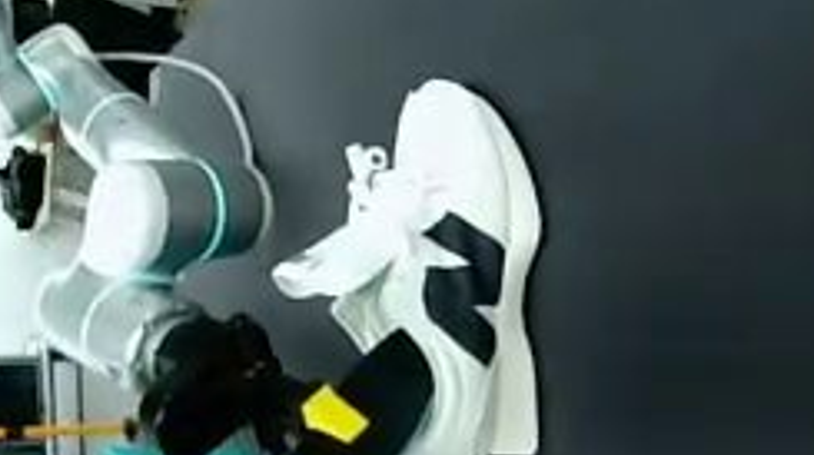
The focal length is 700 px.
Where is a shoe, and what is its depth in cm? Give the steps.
Pixel: (433, 250)
Opposite edges: (358, 148), (536, 447)
Apparent size = sqrt((536 - 358)**2 + (447 - 148)**2) = 348 px
True size ~ 25.2 cm
Depth = focal length * true size / apparent size = 700 * 25.2 / 348 = 50.7 cm
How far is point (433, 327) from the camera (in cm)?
44.9
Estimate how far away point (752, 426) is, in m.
0.328
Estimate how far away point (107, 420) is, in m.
3.424
